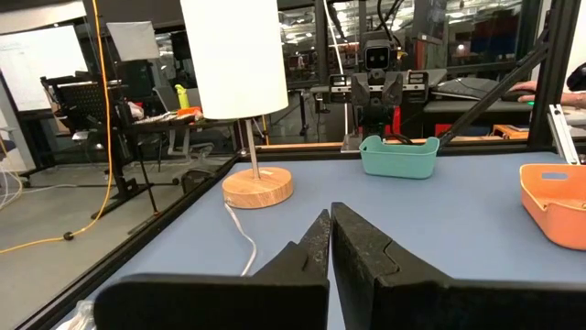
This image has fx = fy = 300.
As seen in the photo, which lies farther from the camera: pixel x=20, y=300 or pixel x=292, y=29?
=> pixel x=292, y=29
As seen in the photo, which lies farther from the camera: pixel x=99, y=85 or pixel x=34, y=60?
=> pixel x=34, y=60
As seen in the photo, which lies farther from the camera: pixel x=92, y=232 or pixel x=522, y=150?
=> pixel x=92, y=232
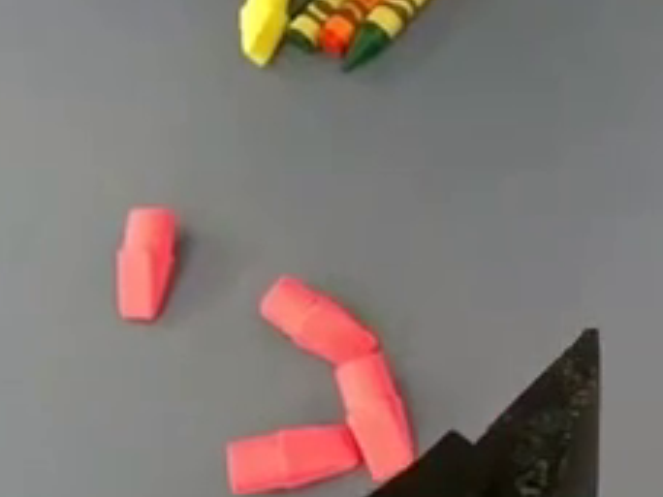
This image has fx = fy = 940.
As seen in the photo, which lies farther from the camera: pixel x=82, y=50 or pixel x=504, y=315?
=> pixel x=82, y=50
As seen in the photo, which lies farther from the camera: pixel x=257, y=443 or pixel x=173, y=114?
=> pixel x=173, y=114
